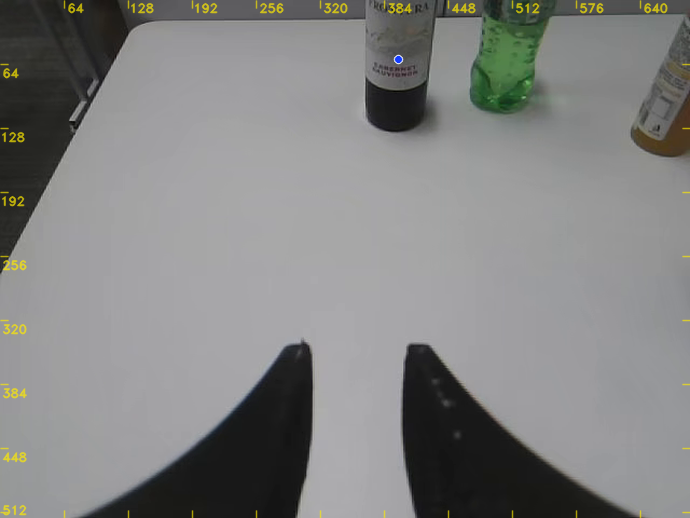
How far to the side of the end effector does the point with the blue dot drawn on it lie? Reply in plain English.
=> Should be 1.7 inches right.
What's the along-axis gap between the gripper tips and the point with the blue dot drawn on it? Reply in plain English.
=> 16.9 inches.
